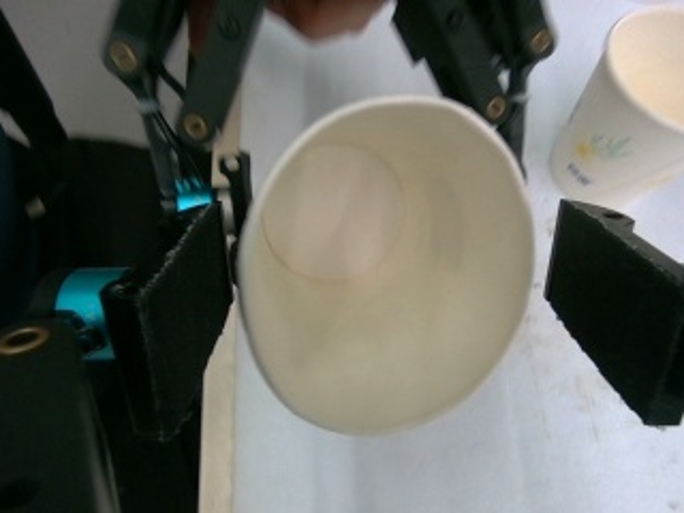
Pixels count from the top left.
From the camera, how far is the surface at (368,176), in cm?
15.3cm, roughly.
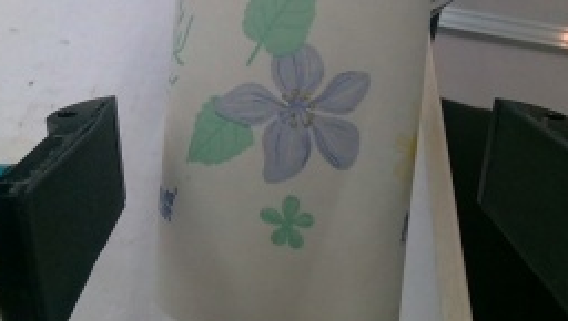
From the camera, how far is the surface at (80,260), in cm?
8.2cm, roughly.
